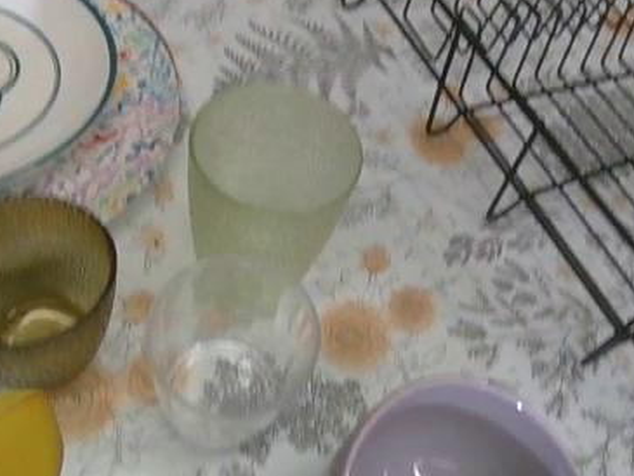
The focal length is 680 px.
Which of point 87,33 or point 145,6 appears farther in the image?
point 145,6

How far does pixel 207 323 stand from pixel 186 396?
38mm

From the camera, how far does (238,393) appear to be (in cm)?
36.5

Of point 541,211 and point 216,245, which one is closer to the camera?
point 216,245

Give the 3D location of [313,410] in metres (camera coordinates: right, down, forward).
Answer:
(-0.001, 0.089, 0.365)

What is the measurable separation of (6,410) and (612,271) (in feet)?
1.435

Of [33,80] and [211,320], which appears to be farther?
[33,80]

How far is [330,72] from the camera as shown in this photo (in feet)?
1.664

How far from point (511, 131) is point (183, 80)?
249mm

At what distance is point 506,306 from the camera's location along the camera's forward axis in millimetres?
422

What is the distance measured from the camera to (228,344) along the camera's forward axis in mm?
376

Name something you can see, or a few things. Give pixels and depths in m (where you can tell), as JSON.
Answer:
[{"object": "tumbler", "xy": [273, 169], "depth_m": 0.324}, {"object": "amber cup", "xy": [16, 289], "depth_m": 0.354}, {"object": "small clear glass", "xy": [230, 353]}]

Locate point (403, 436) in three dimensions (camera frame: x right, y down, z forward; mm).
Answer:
(38, 86, 300)

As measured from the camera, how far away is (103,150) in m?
0.409

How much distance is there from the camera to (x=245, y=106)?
1.049ft

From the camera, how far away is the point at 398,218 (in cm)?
44.4

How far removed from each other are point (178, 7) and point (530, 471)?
404mm

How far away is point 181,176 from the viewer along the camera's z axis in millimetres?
429
